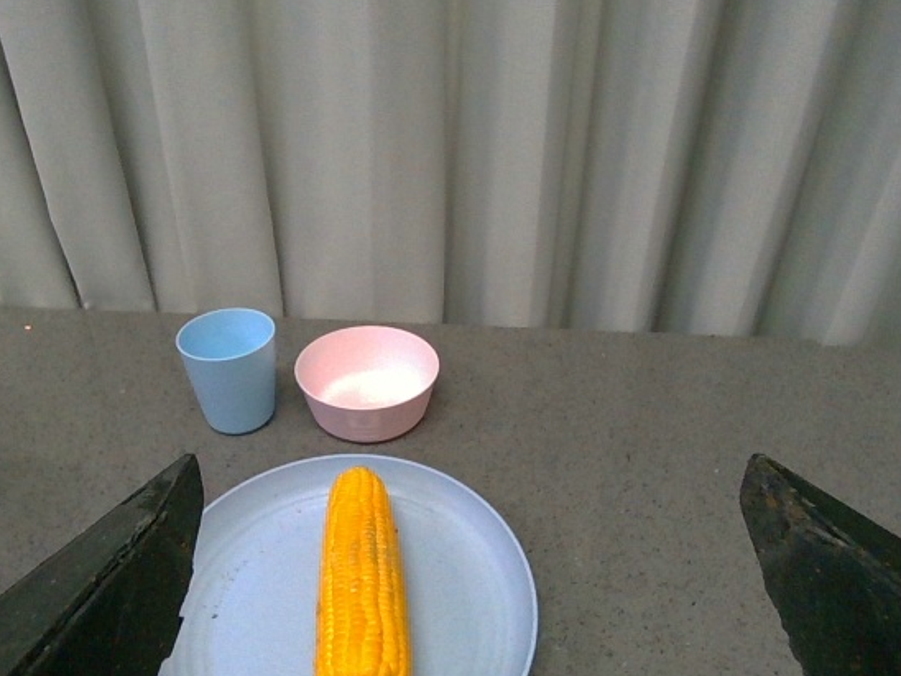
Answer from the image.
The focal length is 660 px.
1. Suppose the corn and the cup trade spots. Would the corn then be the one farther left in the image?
yes
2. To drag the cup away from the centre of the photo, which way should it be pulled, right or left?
left
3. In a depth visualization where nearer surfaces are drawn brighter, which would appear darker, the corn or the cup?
the cup
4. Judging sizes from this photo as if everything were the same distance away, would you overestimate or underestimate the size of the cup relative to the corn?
underestimate
